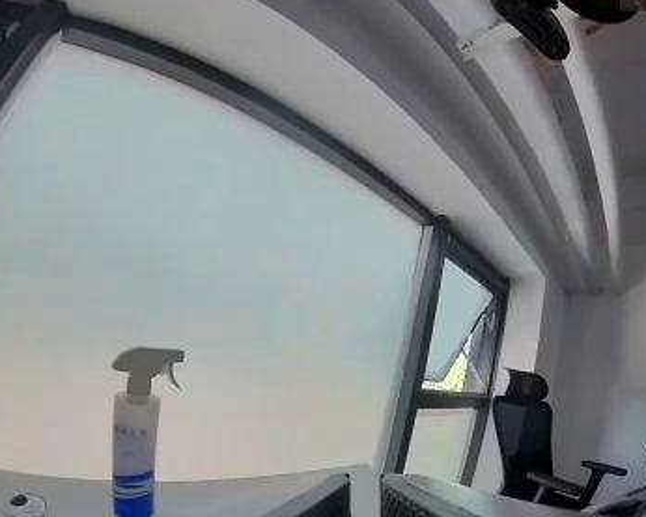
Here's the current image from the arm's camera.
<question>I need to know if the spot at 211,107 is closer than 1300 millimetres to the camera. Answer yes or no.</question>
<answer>Yes.</answer>
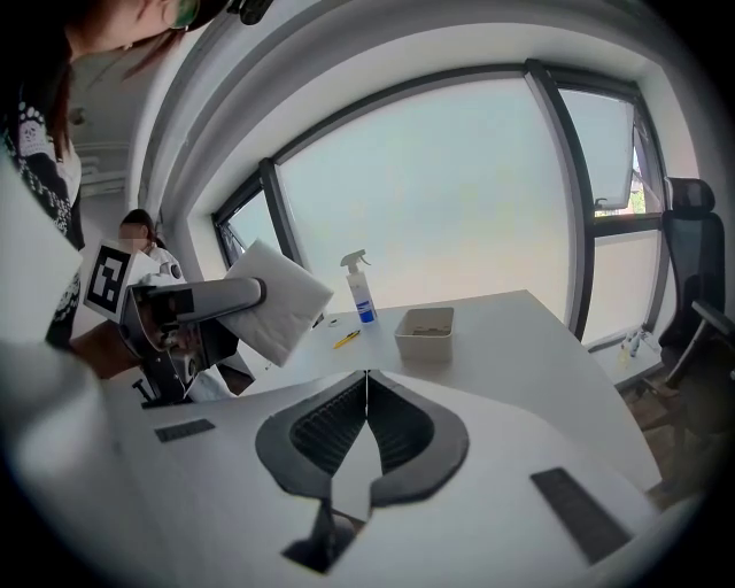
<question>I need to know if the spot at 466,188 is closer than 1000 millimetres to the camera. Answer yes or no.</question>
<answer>Yes.</answer>
